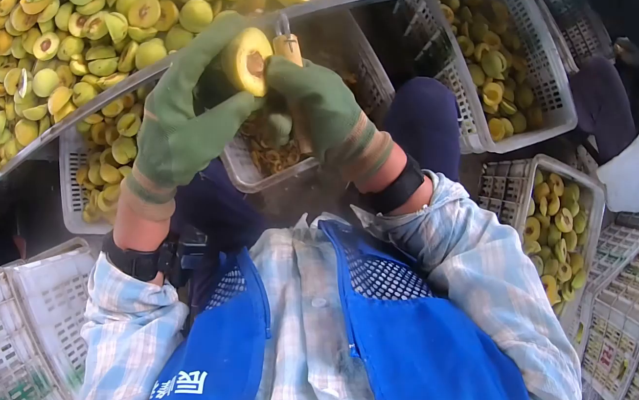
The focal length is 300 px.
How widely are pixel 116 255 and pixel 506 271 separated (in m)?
0.368

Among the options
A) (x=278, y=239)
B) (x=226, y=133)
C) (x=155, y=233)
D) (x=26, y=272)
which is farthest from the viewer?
(x=26, y=272)

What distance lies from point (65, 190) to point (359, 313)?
774mm

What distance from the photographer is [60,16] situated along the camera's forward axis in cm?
31.6

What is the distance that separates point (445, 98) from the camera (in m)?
0.384

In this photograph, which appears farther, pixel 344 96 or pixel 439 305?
pixel 344 96

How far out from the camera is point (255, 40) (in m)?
0.225

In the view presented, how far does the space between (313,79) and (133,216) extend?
0.196 m

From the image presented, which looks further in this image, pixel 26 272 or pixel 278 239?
pixel 26 272

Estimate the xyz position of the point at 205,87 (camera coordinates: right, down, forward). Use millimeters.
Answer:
(-98, -100, 239)

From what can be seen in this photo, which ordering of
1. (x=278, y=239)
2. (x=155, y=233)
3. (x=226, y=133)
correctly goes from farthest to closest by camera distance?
(x=278, y=239), (x=155, y=233), (x=226, y=133)

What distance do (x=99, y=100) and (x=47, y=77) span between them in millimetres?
152

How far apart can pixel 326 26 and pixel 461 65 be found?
1.090ft

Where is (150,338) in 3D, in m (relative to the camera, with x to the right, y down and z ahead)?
(-0.141, 0.122, 0.210)

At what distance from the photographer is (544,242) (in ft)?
1.990

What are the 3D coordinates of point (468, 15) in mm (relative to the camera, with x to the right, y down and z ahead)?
(425, -480, 627)

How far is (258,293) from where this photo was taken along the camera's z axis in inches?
9.11

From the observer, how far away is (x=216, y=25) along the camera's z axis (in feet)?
0.648

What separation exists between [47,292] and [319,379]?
22.63 inches

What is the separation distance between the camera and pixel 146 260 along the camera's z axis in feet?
0.811

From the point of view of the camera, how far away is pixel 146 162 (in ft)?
0.681

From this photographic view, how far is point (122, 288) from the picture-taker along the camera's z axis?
23.1cm
